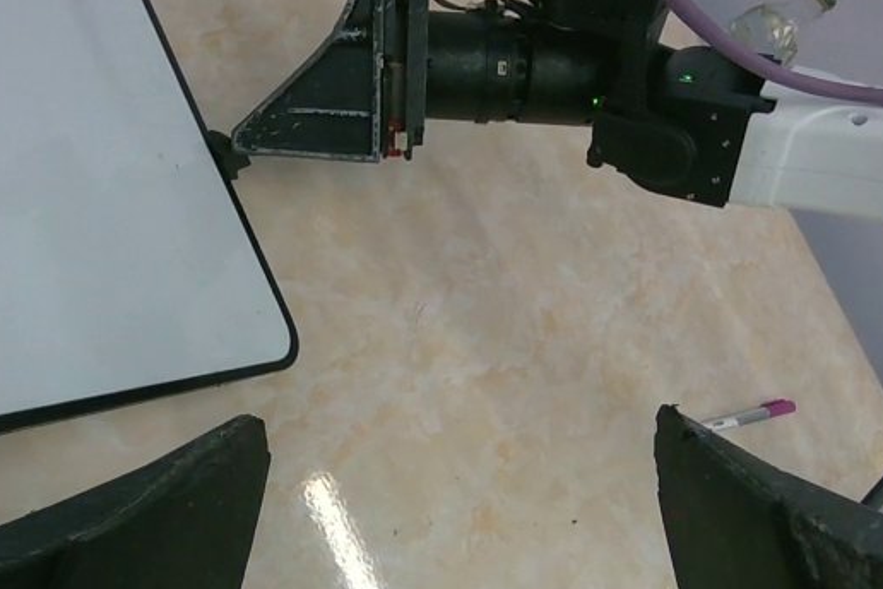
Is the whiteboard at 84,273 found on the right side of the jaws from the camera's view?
no
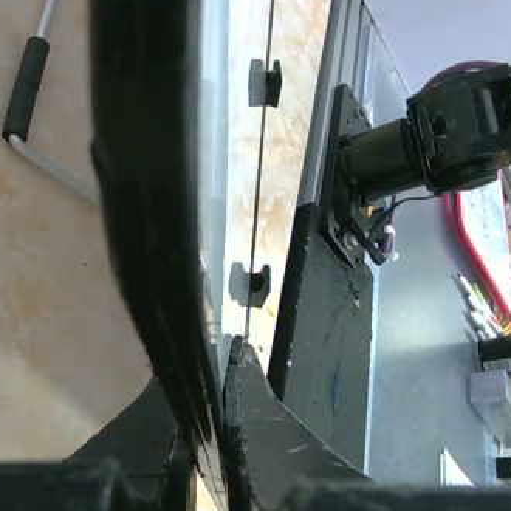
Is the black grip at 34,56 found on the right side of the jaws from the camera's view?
no
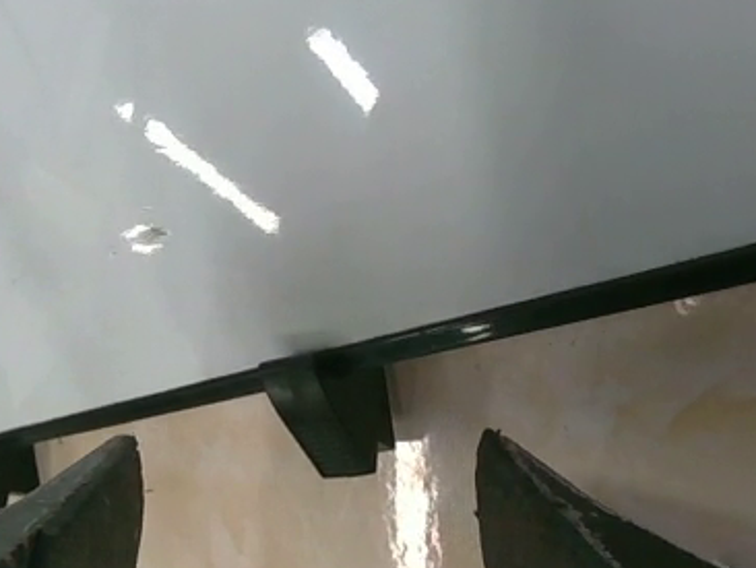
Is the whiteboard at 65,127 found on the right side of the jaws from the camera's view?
no
